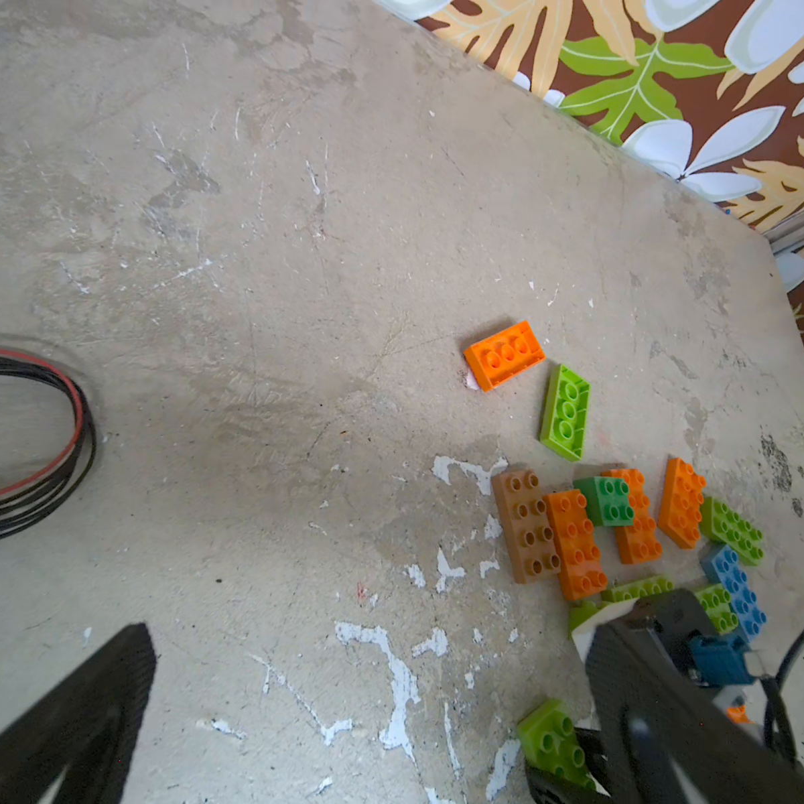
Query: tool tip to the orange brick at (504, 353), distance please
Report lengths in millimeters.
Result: around 265 mm
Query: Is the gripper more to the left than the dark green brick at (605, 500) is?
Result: yep
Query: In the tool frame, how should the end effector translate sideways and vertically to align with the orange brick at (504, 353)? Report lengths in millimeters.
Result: right by 94 mm and down by 36 mm
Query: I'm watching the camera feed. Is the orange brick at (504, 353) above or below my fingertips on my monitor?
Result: above
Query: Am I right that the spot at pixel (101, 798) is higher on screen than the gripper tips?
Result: nope
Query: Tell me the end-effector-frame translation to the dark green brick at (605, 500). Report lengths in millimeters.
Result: right by 161 mm, down by 118 mm and forward by 189 mm
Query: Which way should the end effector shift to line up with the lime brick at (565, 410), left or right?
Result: right
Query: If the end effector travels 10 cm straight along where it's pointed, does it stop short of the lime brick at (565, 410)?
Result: yep
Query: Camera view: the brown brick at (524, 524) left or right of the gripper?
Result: right
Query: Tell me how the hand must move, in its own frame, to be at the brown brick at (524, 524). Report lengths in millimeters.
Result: right by 95 mm, down by 112 mm and forward by 161 mm
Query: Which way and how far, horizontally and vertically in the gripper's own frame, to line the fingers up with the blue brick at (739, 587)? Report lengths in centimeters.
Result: right by 30 cm and down by 21 cm
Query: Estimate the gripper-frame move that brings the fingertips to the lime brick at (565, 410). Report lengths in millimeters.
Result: right by 143 mm, down by 77 mm and forward by 238 mm
